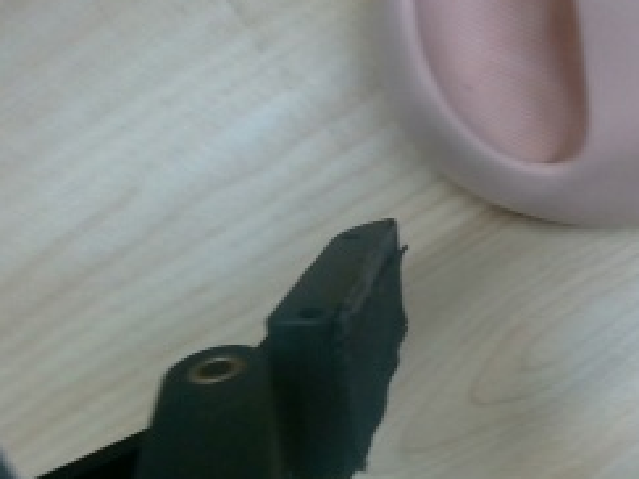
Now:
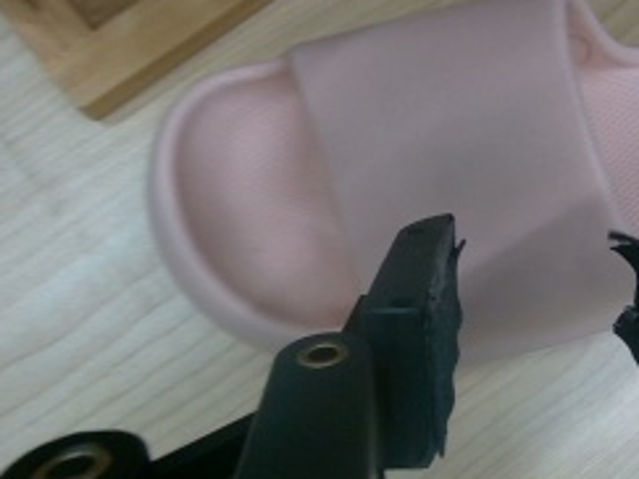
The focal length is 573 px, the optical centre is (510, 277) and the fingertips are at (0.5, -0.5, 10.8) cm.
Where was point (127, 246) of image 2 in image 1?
[326, 85]
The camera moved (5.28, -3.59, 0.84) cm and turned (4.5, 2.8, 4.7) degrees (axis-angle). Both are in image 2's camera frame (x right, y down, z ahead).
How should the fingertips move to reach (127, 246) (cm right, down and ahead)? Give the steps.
In image 1: (326, 85)
Lens distortion: small
Without the rotation = (326, 85) rotated by (-4.5, -2.8, -4.7) degrees = (286, 148)
Shift in x = 286 - 127 = 159 px
Pixels from centre = 286 - 510 = -224 px
Depth = (focal length · move right - pixels from centre · move ahead) / shift = (573 · 5.28 - (-224) · 0.84) / 159 = (3025.44 - (-188.16)) / 159 = 3213.6 / 159 = 20.2 cm
Right of the camera = (x - centre x) · depth / focal length = (127 - 510) · 20.2 / 573 = -13.5 cm
Down from the camera = (y - centre y) · depth / focal length = (246 - 277) · 20.2 / 573 = -1.1 cm
From the fingertips = (right, down, depth) - fingertips = (-13.5, -1.1, 20.2) - (0.5, -0.5, 10.8) = (-14.0, -0.6, 9.4) cm
Between the fingers? no
